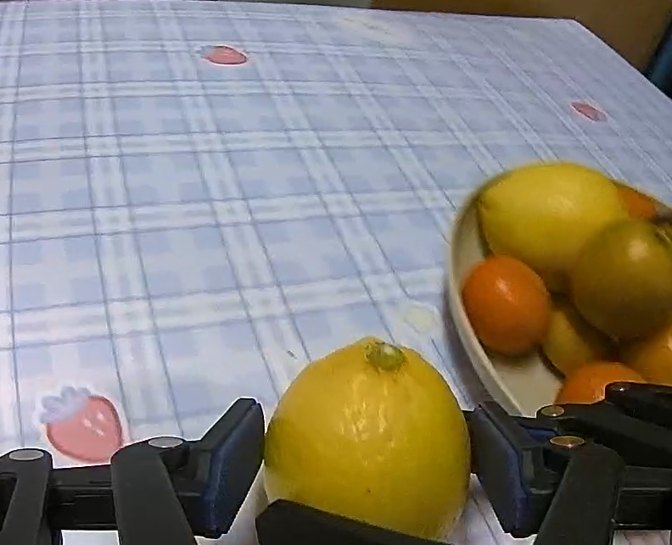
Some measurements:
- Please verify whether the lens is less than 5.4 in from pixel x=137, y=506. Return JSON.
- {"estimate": true}
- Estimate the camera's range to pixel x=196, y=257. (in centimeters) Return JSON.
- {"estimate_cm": 23.4}
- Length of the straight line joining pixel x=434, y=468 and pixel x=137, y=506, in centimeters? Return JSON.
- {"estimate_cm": 7.1}
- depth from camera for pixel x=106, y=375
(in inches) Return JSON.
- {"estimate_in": 7.4}
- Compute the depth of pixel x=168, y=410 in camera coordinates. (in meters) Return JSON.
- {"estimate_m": 0.186}
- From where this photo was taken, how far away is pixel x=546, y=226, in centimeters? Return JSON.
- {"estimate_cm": 23.7}
